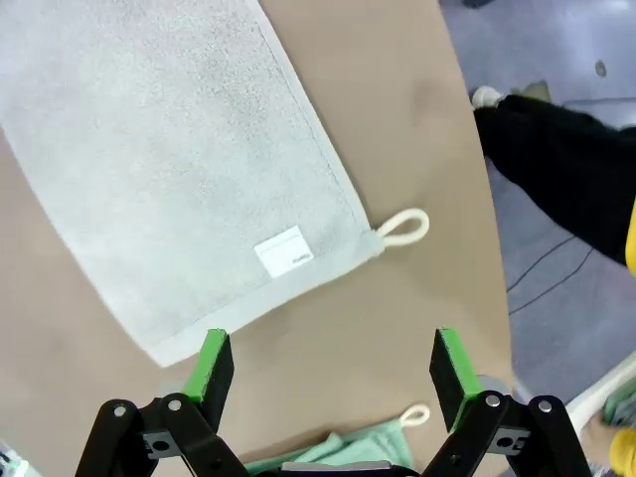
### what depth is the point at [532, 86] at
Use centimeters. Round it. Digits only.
108

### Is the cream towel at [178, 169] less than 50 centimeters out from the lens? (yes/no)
Yes.

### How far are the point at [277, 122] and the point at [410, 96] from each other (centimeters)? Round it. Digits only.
9

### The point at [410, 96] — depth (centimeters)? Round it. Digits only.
21

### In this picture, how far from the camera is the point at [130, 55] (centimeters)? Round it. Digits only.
17

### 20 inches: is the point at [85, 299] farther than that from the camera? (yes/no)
No.

